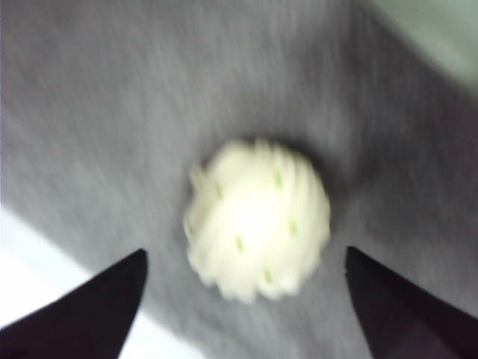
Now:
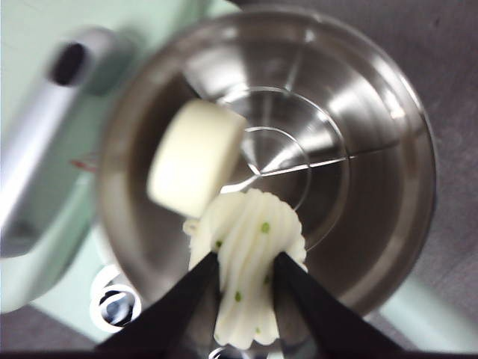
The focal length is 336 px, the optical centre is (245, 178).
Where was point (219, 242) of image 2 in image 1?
moved
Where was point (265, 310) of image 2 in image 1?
moved
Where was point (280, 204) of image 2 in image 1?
moved
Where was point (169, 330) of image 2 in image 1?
on the gripper
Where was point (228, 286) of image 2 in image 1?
moved
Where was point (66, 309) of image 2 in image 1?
out of view
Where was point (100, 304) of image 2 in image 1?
out of view
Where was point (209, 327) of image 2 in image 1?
on the gripper
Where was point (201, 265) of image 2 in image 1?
on the gripper
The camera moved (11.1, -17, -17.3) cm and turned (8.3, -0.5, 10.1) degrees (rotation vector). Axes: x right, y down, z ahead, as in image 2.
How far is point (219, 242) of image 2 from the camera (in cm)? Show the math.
Match in image 1: it moved, so can't triangulate
Estimated depth: about 11.5 cm
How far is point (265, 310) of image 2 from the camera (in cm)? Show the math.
Match in image 1: it moved, so can't triangulate
Estimated depth: about 11.2 cm
